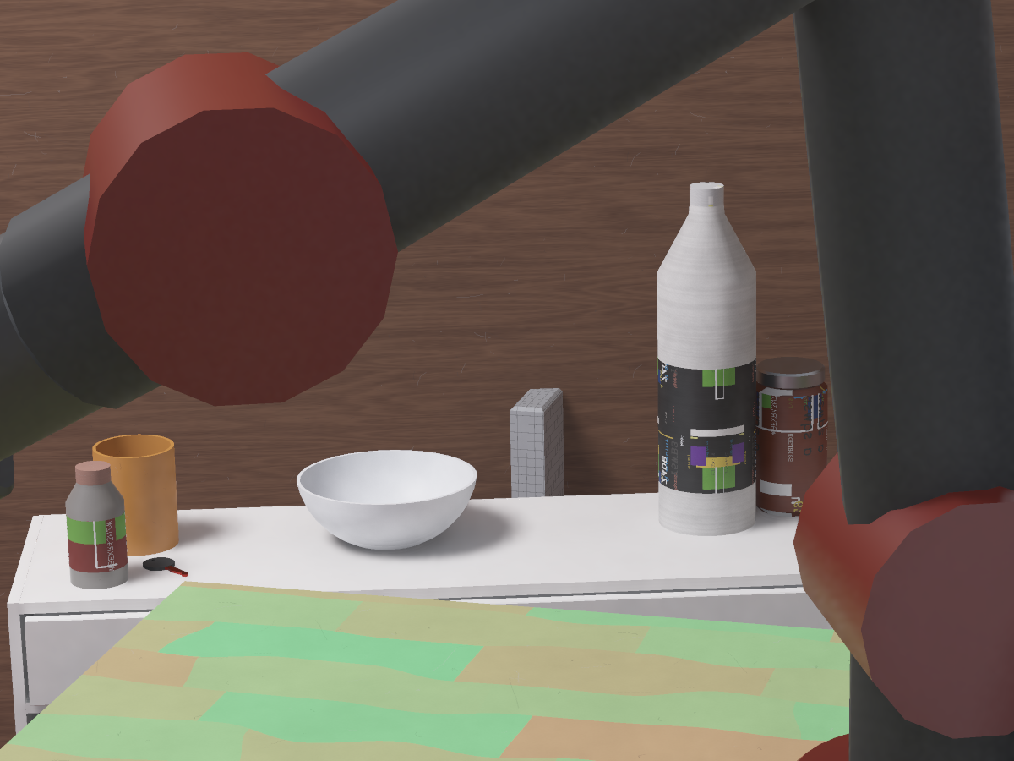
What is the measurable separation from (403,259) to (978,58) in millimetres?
2214

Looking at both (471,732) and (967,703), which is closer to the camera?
(967,703)

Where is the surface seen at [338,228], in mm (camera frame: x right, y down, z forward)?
(-53, -48, 959)

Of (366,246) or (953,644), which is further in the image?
(953,644)

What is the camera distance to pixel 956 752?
120.2cm

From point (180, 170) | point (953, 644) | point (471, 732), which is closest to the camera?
point (180, 170)

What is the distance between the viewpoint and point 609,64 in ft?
3.408

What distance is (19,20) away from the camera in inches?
127.39

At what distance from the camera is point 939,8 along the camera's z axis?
3.674 feet

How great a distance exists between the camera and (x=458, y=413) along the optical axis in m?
3.382

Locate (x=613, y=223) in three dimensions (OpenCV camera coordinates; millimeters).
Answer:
(118, -172, 3333)

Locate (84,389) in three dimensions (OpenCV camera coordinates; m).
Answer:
(-0.142, 0.003, 1.014)

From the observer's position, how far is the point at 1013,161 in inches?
131.50

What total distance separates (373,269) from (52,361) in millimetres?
120

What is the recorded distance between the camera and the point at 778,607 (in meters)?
2.609

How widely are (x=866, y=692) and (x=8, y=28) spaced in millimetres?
2189

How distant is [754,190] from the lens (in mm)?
3332

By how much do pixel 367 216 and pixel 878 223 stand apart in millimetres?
261

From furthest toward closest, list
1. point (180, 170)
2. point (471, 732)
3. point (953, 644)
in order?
point (471, 732) > point (953, 644) > point (180, 170)

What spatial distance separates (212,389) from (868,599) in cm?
31.4

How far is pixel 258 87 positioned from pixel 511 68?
0.091 meters

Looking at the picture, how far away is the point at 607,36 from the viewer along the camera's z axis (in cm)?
103.6
